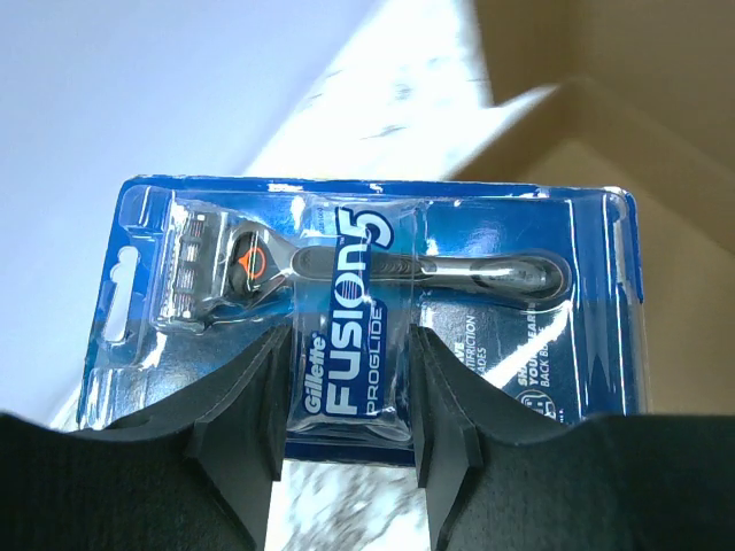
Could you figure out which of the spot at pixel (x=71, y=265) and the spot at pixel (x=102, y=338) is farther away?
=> the spot at pixel (x=71, y=265)
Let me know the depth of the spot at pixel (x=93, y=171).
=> 15.2 inches
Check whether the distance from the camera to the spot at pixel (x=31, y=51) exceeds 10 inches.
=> yep
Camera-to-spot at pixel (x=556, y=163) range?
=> 11.8 inches
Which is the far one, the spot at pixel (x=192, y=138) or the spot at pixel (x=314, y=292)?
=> the spot at pixel (x=192, y=138)
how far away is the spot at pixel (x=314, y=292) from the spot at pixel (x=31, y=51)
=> 12.9 inches
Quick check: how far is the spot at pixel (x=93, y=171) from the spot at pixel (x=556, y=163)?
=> 14.7 inches
